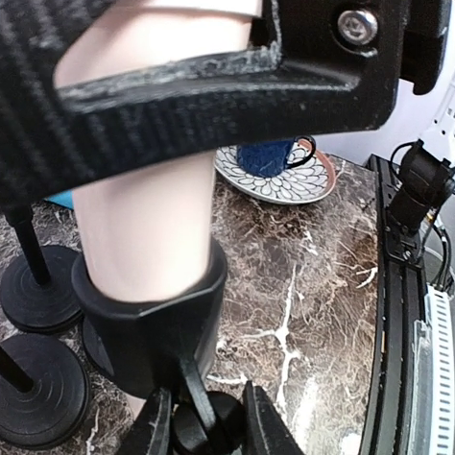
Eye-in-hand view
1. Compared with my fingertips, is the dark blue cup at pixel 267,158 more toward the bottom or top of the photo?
top
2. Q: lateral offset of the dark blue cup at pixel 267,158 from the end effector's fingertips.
94 mm right
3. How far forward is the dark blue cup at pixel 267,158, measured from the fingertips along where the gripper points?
about 410 mm
